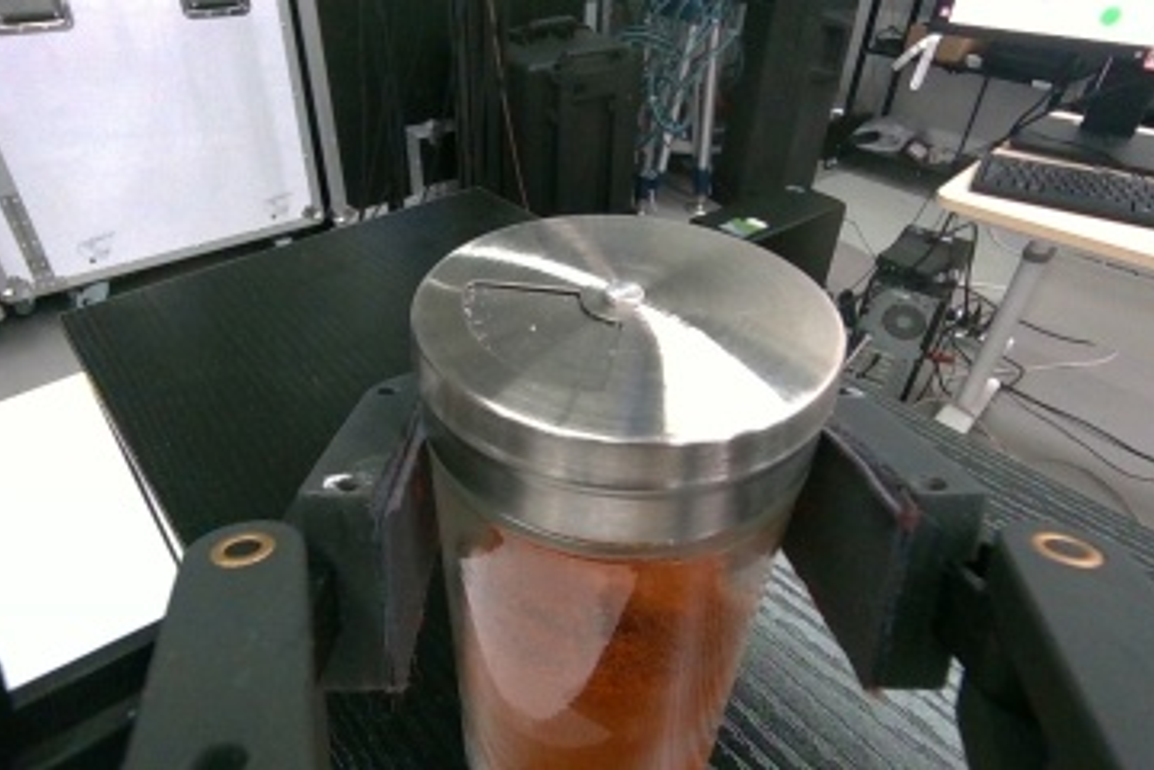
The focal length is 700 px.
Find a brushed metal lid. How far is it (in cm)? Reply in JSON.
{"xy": [629, 341], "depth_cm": 7.2}
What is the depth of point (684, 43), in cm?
224.6
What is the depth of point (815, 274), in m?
1.71
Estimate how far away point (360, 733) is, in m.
0.14
